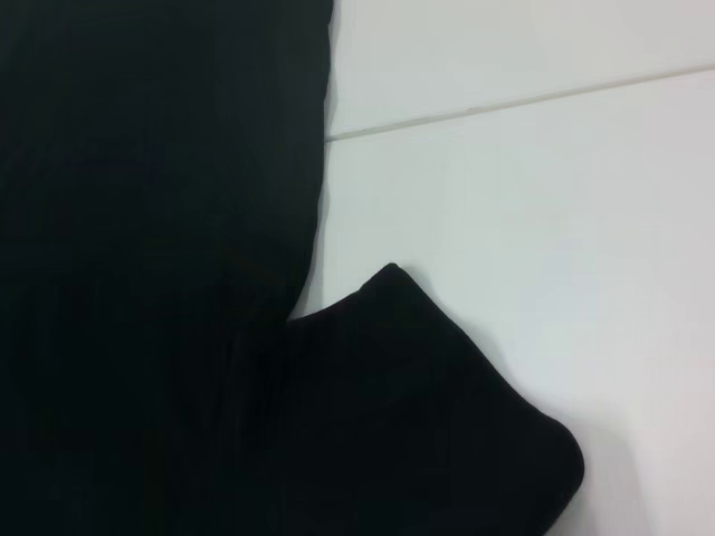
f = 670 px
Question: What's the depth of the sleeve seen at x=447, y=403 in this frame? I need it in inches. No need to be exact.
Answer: 10

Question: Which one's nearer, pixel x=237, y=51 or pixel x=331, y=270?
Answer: pixel x=331, y=270

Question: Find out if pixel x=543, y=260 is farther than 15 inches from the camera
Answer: nope

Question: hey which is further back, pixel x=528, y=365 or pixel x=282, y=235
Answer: pixel x=282, y=235

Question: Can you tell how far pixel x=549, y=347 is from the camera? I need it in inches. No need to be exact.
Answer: 10

